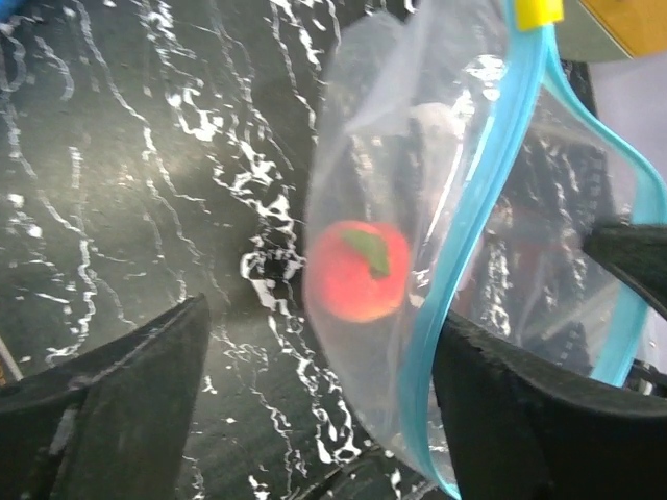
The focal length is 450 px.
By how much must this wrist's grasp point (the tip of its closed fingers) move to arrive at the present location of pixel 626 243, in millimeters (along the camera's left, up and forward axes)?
(-123, 23, 33)

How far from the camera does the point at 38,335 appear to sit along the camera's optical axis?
0.932 feet

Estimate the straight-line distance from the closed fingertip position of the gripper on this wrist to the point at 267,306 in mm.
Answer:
226

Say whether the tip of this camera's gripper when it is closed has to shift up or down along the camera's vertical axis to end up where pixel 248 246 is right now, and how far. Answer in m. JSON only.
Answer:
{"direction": "up", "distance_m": 0.023}

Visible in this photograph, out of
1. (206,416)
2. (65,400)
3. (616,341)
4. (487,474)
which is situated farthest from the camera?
(206,416)

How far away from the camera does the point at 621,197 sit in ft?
0.594

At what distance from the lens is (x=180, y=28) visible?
0.327m

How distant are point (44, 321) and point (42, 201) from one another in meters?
0.078

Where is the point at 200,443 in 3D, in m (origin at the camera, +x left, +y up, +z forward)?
(0.102, -0.149, 0.342)

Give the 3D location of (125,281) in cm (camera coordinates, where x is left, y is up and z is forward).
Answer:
(14.6, -2.2, 31.1)

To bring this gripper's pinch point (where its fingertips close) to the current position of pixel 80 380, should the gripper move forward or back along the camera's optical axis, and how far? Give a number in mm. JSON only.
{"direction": "back", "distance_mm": 69}

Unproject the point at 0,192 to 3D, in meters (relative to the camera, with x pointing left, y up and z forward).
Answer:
(0.207, 0.036, 0.272)

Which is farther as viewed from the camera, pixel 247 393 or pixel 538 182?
pixel 247 393

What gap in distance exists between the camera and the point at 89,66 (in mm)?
297

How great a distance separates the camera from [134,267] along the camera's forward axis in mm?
315

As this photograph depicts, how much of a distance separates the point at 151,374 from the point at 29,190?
0.244 m

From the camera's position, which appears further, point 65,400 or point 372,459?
point 372,459

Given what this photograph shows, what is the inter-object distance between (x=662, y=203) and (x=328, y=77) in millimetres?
286

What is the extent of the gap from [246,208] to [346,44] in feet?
0.578

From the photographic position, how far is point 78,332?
0.296m

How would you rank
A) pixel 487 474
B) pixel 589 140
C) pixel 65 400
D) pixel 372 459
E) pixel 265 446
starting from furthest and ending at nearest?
1. pixel 372 459
2. pixel 265 446
3. pixel 589 140
4. pixel 487 474
5. pixel 65 400

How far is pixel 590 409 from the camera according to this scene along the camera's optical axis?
0.063 metres

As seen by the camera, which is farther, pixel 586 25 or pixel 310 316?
pixel 586 25

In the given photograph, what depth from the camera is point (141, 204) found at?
31.6 centimetres

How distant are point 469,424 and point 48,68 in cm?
32.3

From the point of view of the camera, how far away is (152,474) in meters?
0.102

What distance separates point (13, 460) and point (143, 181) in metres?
0.287
